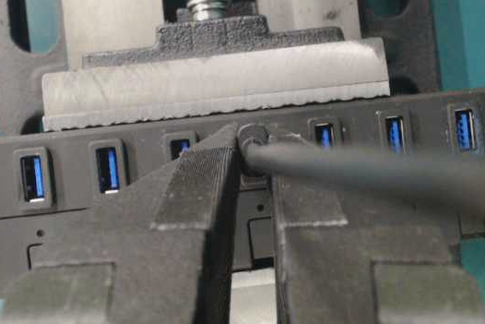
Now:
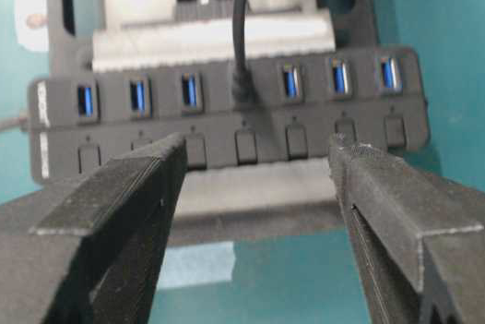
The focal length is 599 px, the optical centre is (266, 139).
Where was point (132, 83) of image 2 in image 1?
[99, 150]
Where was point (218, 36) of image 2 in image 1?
[221, 74]
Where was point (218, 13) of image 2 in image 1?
[221, 37]
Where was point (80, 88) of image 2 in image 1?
[26, 160]
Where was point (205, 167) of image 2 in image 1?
hidden
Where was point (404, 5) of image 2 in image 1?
out of view
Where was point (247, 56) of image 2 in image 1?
[264, 104]
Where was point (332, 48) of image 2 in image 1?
[386, 92]
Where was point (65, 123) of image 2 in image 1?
[6, 211]
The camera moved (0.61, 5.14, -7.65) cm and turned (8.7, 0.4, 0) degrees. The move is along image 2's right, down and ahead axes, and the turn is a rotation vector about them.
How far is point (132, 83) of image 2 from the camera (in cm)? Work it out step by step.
Same point in image 1: (99, 150)
Lens distortion: small
Corrected for the turn = (99, 150) rotated by (-8.7, -0.4, 0) degrees = (92, 242)
Disparity in y = 242 − 83 = 159 px
Pixels from centre = 242 − 139 = 103 px
Depth = (focal length × move down − pixels from centre × move ahead) ÷ disparity = (599 × 5.14 − 103 × (-7.65)) ÷ 159 = (3078.86 − (-787.95)) ÷ 159 = 3866.81 ÷ 159 = 24.3 cm
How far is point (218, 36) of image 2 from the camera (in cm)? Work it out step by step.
Same point in image 1: (221, 74)
Lens distortion: small
Corrected for the turn = (221, 74) rotated by (-8.7, -0.4, 0) degrees = (217, 165)
Disparity in y = 165 − 36 = 129 px
Pixels from centre = 165 − 139 = 26 px
Depth = (focal length × move down − pixels from centre × move ahead) ÷ disparity = (599 × 5.14 − 26 × (-7.65)) ÷ 129 = (3078.86 − (-198.9)) ÷ 129 = 3277.76 ÷ 129 = 25.4 cm
